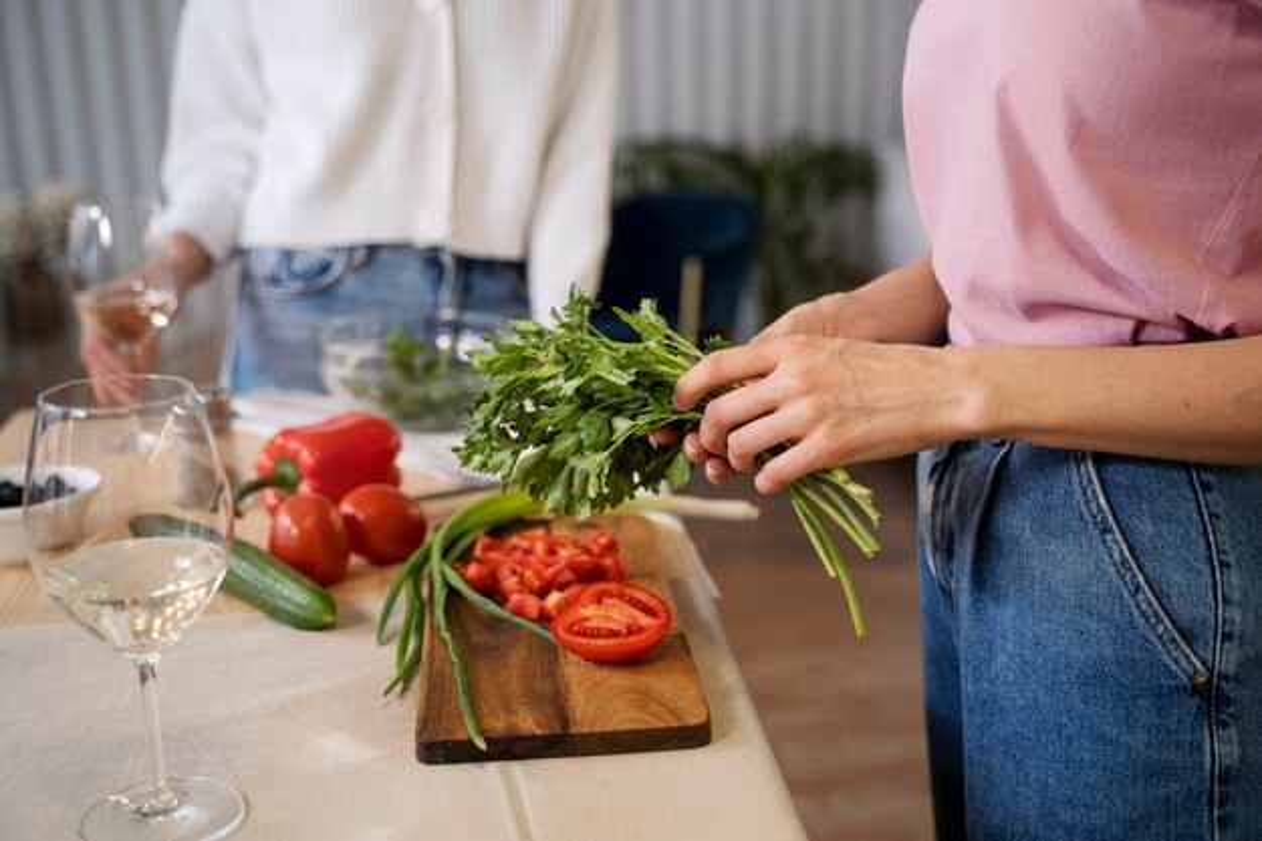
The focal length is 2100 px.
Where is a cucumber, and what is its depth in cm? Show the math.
Position in the image: (257, 577)
Endpoints: (140, 515), (333, 620)
Size in pixels = √((333 − 140)² + (620 − 515)²) = 220 px
Physical size ≈ 16.5 cm
Depth = focal length × physical size / size in pixels = 2100 × 16.5 / 220 = 157.5 cm
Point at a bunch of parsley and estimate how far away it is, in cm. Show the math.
Position in the image: (609, 420)
Endpoints: (472, 359), (875, 541)
Size in pixels = √((875 − 472)² + (541 − 359)²) = 442 px
Physical size ≈ 31.6 cm
Depth = focal length × physical size / size in pixels = 2100 × 31.6 / 442 = 150.1 cm
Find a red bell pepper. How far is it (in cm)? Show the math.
Position in the image: (325, 458)
Endpoints: (236, 491), (400, 438)
Size in pixels = √((400 − 236)² + (491 − 438)²) = 172 px
Physical size ≈ 14.7 cm
Depth = focal length × physical size / size in pixels = 2100 × 14.7 / 172 = 179.5 cm
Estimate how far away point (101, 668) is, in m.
1.504
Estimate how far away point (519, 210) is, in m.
2.302
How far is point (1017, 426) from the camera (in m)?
1.394
